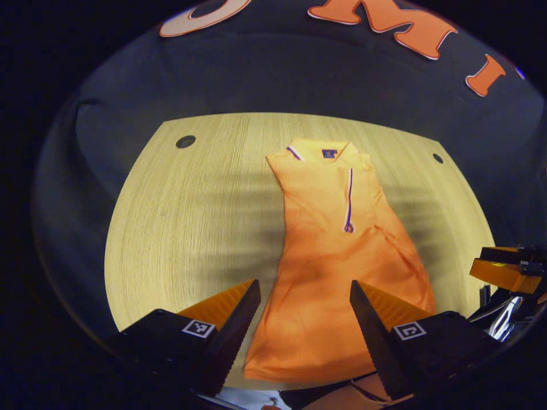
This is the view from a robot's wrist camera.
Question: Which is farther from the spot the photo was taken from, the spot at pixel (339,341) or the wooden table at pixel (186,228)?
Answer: wooden table at pixel (186,228)

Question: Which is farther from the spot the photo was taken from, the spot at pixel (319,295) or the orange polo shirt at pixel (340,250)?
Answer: orange polo shirt at pixel (340,250)

